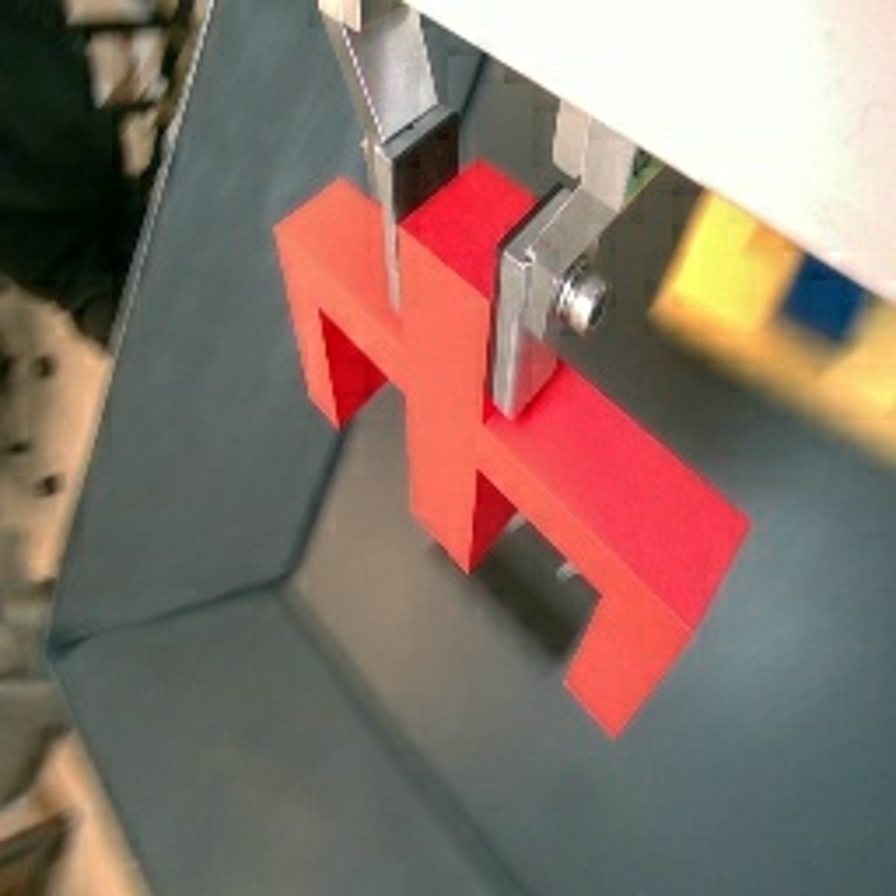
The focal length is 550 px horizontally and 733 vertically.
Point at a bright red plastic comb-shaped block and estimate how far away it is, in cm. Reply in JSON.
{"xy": [656, 540], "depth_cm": 13.1}
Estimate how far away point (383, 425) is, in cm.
51.9
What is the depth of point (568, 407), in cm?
15.0
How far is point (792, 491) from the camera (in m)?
0.350
